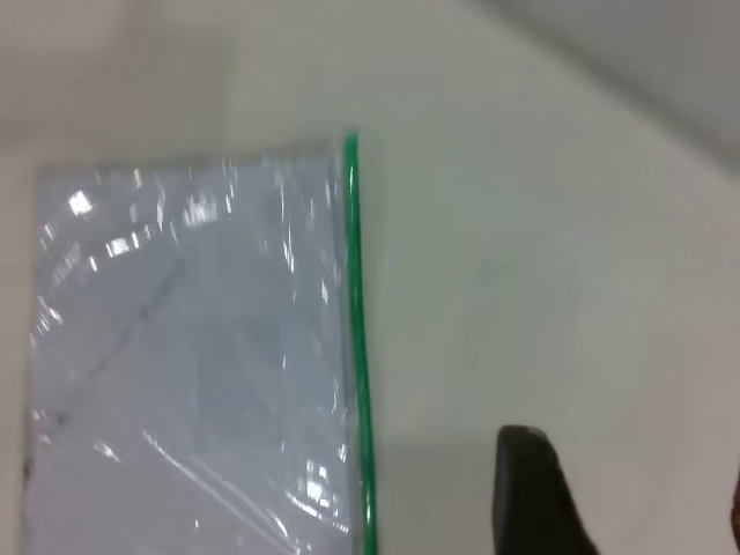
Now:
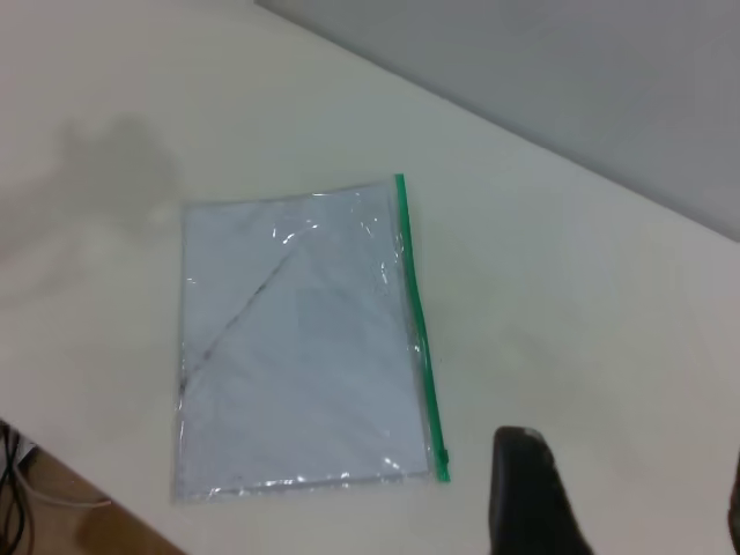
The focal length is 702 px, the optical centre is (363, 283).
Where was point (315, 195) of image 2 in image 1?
[226, 166]
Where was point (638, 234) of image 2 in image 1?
[687, 237]
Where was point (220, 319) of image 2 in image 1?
[80, 364]
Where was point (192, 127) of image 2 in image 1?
[56, 47]
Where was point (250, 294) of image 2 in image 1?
[125, 324]
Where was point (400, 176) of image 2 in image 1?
[352, 139]
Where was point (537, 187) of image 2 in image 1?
[549, 157]
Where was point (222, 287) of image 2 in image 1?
[86, 312]
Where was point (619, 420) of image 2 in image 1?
[621, 530]
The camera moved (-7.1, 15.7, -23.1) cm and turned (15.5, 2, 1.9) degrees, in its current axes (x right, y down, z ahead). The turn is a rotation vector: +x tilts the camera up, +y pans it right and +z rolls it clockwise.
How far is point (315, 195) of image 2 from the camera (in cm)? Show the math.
Match in image 1: (226, 166)
Lens distortion: small
With the camera's turn undone = (226, 166) rotated by (-15.5, -2, -1.9) degrees = (201, 362)
Disparity in y = 362 - 195 = 167 px
Pixels from centre = 362 - 283 = 79 px
Depth = (focal length * move down - pixels from centre * move ahead) / disparity = (702 * 15.7 - 79 * (-23.1)) / 167 = (11021.4 - (-1824.9)) / 167 = 12846.3 / 167 = 76.9 cm
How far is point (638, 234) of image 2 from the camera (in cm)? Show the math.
Match in image 1: (687, 237)
Lens distortion: small
With the camera's turn undone = (687, 237) rotated by (-15.5, -2, -1.9) degrees = (664, 418)
Disparity in y = 418 - 234 = 184 px
Pixels from centre = 418 - 283 = 135 px
Depth = (focal length * move down - pixels from centre * move ahead) / disparity = (702 * 15.7 - 135 * (-23.1)) / 184 = (11021.4 - (-3118.5)) / 184 = 14139.9 / 184 = 76.8 cm
